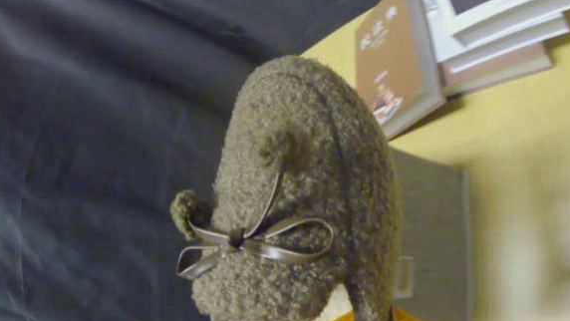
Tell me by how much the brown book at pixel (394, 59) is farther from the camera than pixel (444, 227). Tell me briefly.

The range offset of the brown book at pixel (394, 59) beyond pixel (444, 227) is 0.139 meters.

